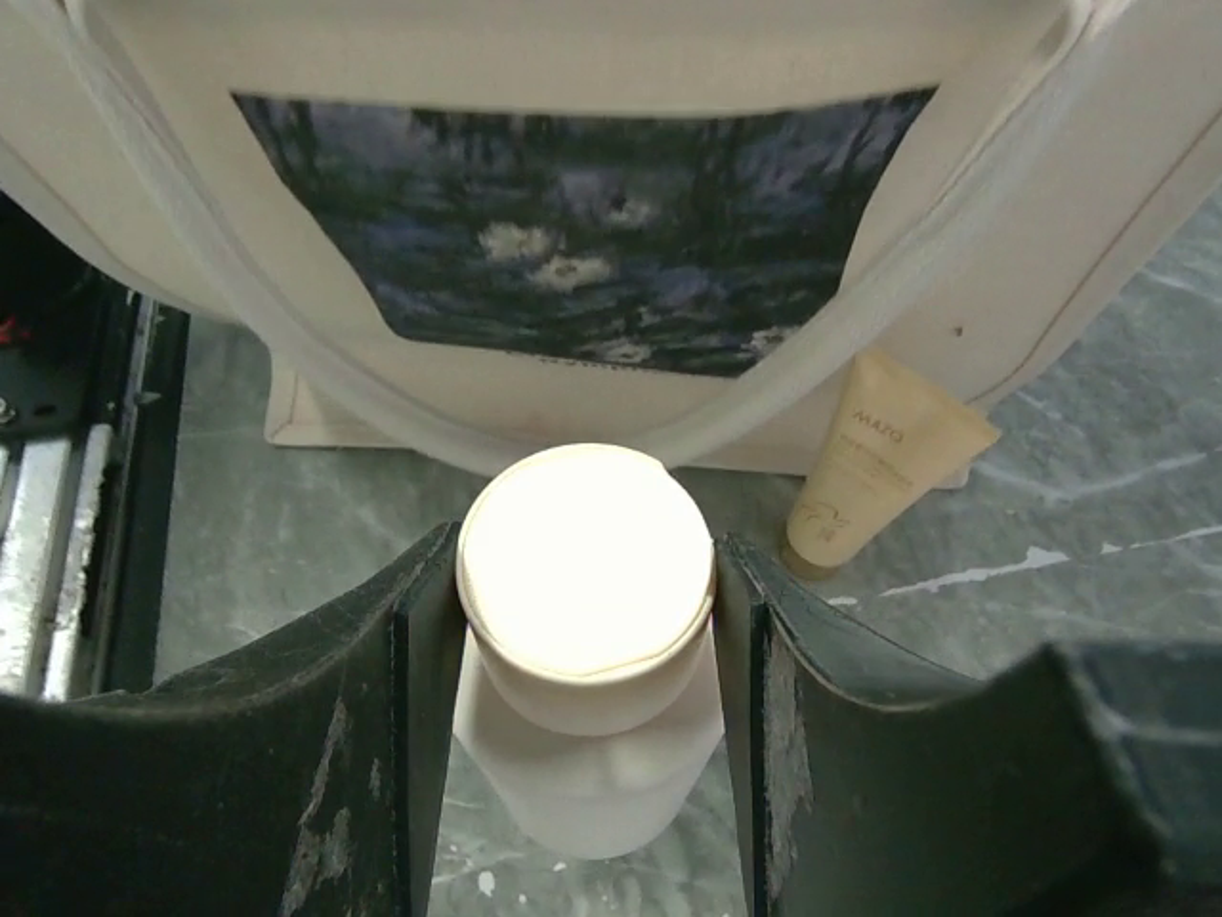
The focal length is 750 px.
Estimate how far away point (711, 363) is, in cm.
29.7
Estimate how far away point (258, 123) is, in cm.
18.1
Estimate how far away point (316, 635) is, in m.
0.09
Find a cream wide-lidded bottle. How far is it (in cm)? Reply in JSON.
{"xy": [587, 715], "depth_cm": 12.8}
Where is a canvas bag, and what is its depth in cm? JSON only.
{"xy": [999, 153], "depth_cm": 16.7}
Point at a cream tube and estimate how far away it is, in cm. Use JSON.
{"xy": [902, 434], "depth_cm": 26.0}
